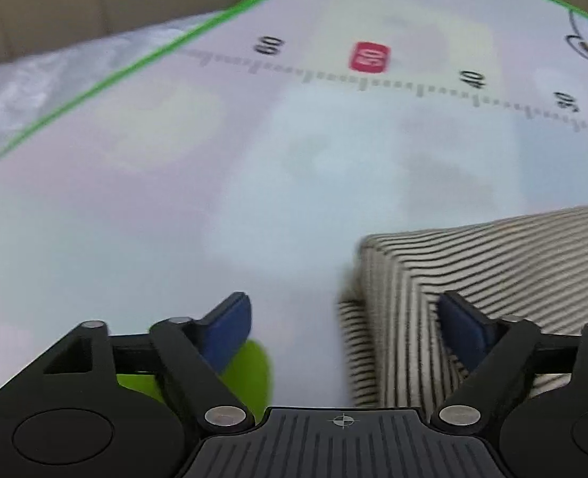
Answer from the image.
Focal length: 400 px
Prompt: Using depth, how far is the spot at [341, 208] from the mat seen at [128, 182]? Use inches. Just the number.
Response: 5.8

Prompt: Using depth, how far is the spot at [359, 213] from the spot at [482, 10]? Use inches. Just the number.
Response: 14.3

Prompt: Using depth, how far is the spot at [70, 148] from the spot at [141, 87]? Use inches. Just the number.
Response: 3.5

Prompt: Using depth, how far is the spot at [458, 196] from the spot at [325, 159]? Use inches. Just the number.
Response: 3.7

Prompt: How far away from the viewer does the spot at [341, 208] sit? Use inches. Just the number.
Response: 9.5

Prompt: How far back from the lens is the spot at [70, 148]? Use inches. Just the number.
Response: 11.0

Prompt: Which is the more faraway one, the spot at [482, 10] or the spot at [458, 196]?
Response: spot at [482, 10]

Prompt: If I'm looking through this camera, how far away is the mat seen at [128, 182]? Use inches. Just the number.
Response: 10.2

